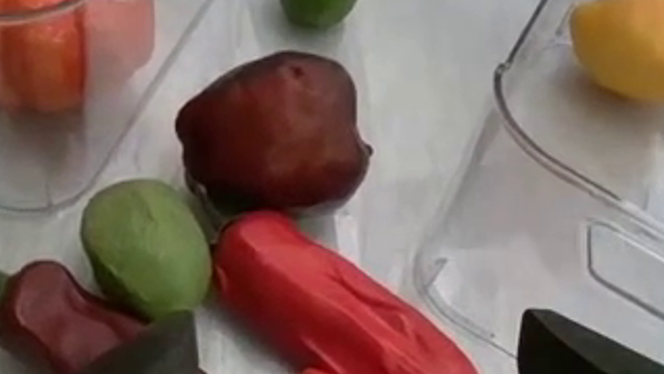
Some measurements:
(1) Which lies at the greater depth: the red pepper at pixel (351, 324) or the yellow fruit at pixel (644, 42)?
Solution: The yellow fruit.
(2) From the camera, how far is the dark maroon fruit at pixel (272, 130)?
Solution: 250 millimeters.
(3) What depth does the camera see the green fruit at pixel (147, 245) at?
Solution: 227 millimeters.
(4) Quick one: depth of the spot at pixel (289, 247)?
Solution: 248 millimeters.
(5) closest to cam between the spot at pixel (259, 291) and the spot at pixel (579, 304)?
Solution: The spot at pixel (259, 291).
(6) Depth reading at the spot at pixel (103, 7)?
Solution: 231 millimeters.
